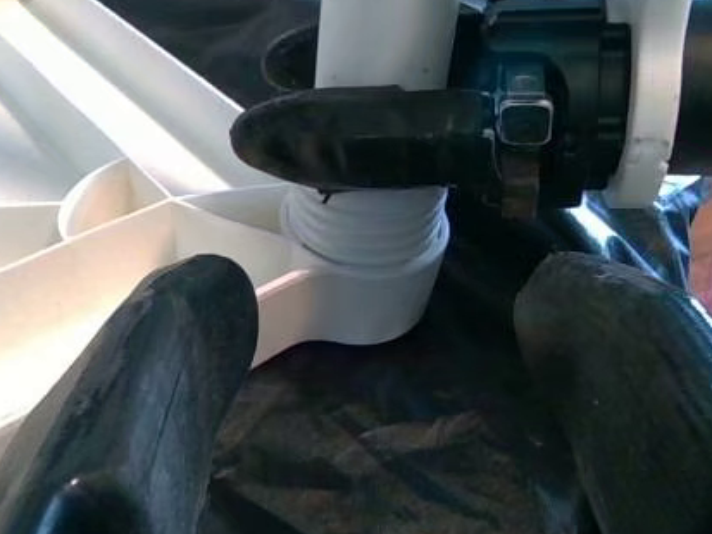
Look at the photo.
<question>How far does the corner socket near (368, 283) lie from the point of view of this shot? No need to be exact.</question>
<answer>20 cm.</answer>
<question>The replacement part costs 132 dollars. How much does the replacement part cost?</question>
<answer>The replacement part costs 132 dollars.</answer>
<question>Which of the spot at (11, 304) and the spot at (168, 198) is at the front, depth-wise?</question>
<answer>The spot at (11, 304).</answer>
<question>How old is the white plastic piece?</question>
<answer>I can't tell its age from the photo.</answer>
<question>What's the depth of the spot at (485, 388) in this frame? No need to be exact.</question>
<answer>21 cm.</answer>
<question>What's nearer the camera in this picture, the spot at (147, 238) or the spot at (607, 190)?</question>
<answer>The spot at (607, 190).</answer>
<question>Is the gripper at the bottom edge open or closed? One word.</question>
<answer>Open</answer>
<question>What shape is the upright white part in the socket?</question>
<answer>A round cylinder</answer>
